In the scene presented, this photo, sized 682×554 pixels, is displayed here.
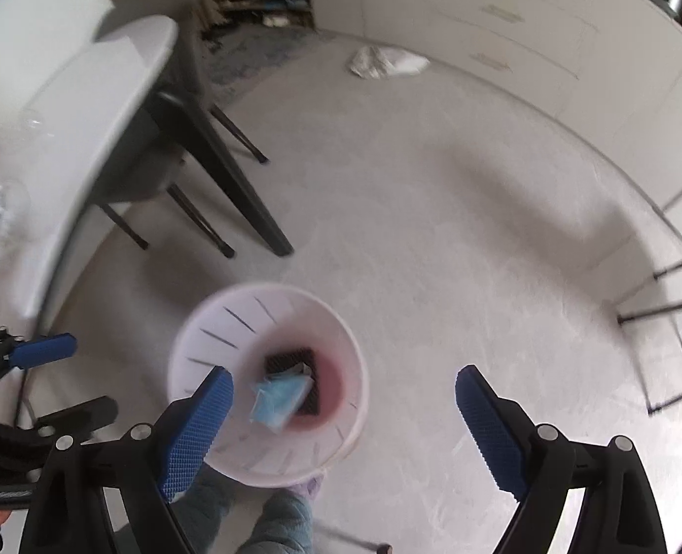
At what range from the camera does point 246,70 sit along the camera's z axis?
1430mm

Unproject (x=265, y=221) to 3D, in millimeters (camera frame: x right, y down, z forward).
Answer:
(-192, -141, 744)

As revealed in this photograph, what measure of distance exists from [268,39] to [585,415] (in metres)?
2.641

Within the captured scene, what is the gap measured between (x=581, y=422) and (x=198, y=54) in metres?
1.557

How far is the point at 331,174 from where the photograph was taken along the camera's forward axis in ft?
3.491

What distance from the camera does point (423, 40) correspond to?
1203mm

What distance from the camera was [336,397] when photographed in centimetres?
50.4

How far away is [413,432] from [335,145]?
1040 millimetres

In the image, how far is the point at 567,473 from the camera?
0.167ft

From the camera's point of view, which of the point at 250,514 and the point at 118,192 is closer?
the point at 118,192

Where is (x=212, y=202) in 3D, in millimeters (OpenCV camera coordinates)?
(-496, -290, 1076)

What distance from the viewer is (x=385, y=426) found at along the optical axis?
0.750 meters

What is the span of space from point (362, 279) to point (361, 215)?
0.743ft

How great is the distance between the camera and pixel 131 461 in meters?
0.058

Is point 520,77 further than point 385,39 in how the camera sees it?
No

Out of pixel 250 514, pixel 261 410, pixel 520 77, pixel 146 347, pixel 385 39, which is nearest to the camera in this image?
pixel 261 410

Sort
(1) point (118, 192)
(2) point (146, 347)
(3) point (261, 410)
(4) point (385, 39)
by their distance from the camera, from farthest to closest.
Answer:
(4) point (385, 39) > (2) point (146, 347) > (1) point (118, 192) > (3) point (261, 410)

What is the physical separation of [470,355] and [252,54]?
2.039m

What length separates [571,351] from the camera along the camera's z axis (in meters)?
0.760

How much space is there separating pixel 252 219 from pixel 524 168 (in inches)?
41.65

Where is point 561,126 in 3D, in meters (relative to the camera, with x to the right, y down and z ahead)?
(1.119, -0.786, 1.101)

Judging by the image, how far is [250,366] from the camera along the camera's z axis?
509 millimetres

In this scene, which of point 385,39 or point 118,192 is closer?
point 118,192
